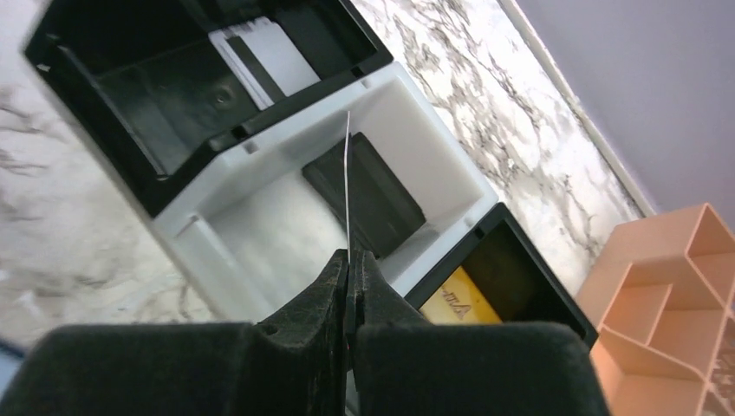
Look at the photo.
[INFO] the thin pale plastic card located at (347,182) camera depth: 29.5 centimetres.
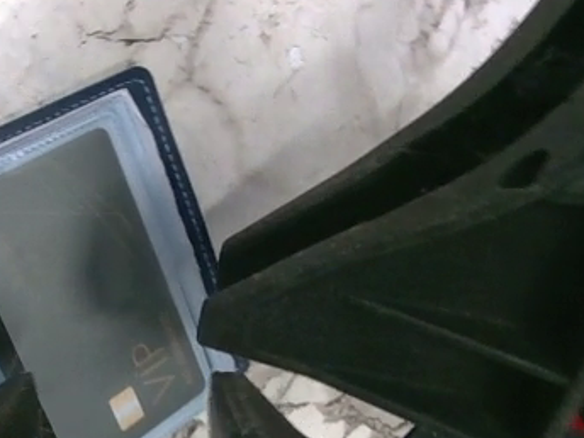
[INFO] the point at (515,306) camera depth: 16.1 centimetres.
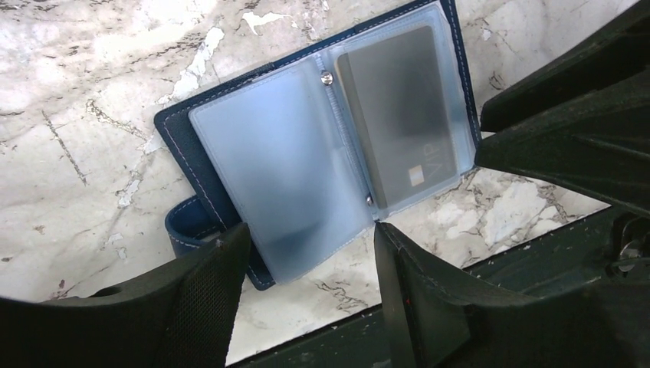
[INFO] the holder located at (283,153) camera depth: 15.7 centimetres.
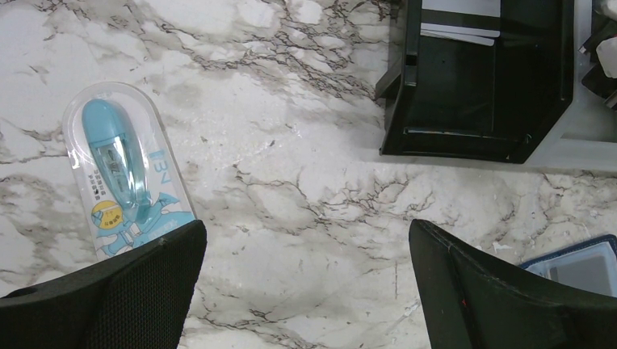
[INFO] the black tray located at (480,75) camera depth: 30.6 centimetres.
